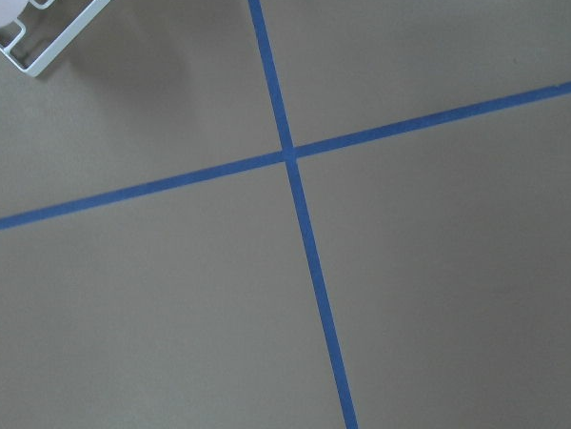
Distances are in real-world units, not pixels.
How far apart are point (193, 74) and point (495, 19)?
0.259 metres

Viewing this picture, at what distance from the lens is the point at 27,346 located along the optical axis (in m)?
0.385

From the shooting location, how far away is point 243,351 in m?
0.376

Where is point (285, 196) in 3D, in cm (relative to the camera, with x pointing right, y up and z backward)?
(0.0, 1.5, -37.6)

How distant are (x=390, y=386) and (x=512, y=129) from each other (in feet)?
0.781

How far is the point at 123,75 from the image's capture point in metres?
0.385

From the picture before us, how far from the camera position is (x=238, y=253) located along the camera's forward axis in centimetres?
37.7

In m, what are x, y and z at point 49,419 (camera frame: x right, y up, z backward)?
(-0.205, -0.178, -0.383)

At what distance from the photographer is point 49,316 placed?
1.261 feet

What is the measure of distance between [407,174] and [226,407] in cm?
24.9

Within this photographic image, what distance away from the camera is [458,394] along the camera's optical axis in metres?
0.366

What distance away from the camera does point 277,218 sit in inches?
14.81

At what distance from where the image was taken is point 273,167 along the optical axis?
1.237ft

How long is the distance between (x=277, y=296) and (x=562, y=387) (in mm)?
249

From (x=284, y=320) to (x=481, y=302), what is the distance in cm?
16.5

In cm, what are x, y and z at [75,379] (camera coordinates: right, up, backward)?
(-18.1, -14.3, -38.2)

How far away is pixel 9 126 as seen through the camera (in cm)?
38.9

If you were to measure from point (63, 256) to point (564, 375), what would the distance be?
1.429ft
